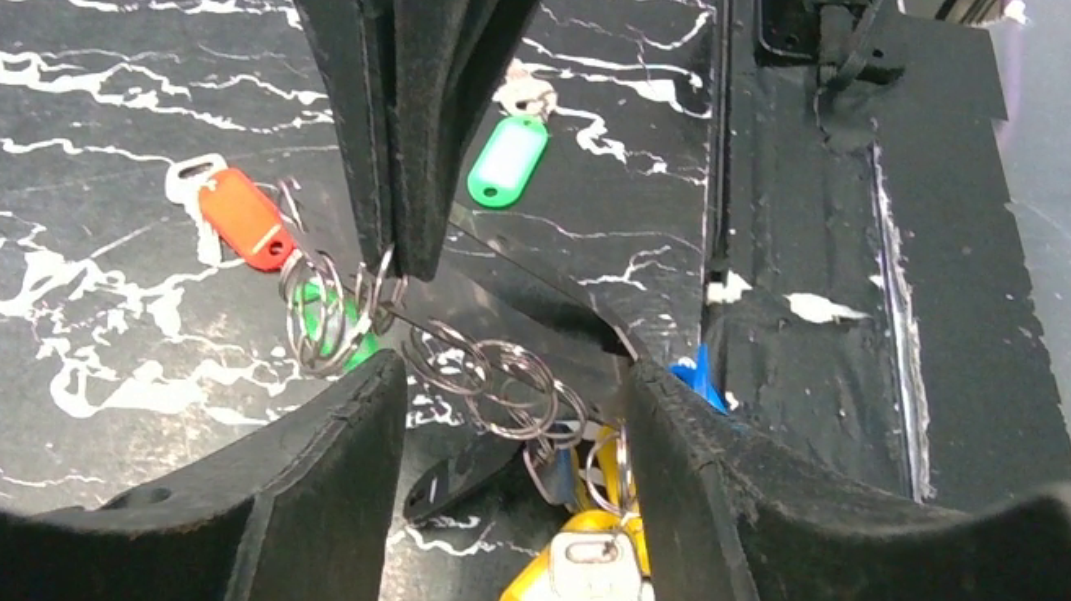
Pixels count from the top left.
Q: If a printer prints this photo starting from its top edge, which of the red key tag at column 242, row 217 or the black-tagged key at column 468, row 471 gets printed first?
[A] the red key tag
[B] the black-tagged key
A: A
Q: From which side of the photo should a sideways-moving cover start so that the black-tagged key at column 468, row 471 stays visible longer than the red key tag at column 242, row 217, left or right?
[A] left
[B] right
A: A
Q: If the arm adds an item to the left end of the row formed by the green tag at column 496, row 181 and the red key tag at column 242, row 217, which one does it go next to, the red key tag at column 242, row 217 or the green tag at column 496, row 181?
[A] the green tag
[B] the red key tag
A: B
